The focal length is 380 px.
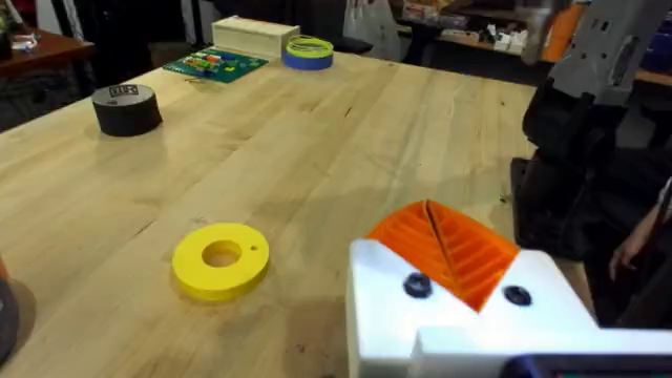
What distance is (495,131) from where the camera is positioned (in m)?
0.67

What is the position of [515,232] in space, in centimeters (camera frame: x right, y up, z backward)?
(21.2, -4.6, -44.6)

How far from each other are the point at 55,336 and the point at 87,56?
1194mm

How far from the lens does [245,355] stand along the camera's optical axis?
300 mm

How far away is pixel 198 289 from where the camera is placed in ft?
1.08

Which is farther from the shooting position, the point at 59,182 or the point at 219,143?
the point at 219,143

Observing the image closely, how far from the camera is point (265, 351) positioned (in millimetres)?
304

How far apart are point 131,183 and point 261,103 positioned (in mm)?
292

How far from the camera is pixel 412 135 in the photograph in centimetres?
63.3

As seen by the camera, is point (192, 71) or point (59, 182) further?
point (192, 71)

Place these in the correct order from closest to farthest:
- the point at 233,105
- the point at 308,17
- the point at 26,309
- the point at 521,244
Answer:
the point at 26,309 → the point at 521,244 → the point at 233,105 → the point at 308,17

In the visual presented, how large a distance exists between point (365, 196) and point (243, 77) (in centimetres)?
45.4

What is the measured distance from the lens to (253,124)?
623 millimetres

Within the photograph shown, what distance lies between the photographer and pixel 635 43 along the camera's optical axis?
0.34 metres

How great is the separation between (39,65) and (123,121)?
2.677 feet

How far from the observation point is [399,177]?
0.53 metres

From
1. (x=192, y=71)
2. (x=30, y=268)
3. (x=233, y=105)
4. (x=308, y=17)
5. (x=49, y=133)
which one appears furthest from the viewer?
(x=308, y=17)

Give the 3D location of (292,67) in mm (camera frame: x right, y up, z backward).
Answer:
(-91, 281, -860)

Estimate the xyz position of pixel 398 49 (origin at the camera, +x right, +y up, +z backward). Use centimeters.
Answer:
(29.2, 63.8, -170.8)

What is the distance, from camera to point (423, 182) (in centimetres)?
52.0

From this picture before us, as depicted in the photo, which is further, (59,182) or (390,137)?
(390,137)

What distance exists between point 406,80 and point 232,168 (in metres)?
0.50

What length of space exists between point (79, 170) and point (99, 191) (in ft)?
0.20
